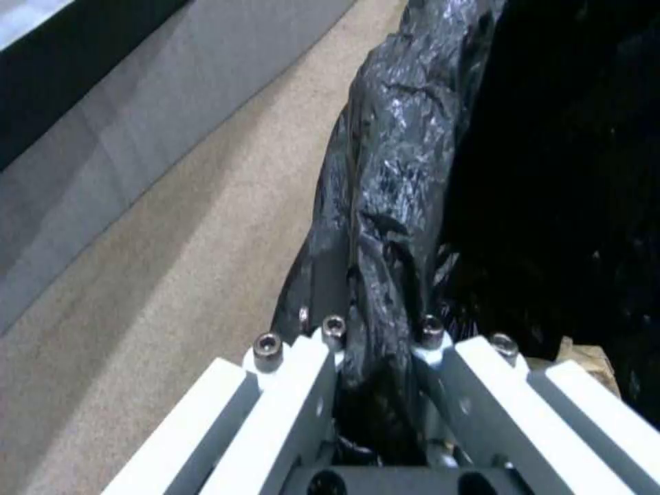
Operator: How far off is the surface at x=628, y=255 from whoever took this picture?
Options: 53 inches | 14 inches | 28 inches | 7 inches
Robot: 7 inches
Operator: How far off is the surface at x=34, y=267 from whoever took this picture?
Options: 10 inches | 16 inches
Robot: 16 inches
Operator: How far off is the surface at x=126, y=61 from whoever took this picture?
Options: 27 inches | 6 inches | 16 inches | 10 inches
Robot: 16 inches
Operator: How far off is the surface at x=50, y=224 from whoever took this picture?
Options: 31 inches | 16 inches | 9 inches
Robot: 16 inches
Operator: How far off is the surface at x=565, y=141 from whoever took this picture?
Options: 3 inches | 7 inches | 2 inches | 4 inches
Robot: 7 inches
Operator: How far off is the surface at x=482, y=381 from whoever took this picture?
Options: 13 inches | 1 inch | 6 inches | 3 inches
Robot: 3 inches
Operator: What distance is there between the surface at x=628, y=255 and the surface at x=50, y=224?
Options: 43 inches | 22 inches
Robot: 22 inches
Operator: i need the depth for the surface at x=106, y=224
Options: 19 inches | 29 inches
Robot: 19 inches
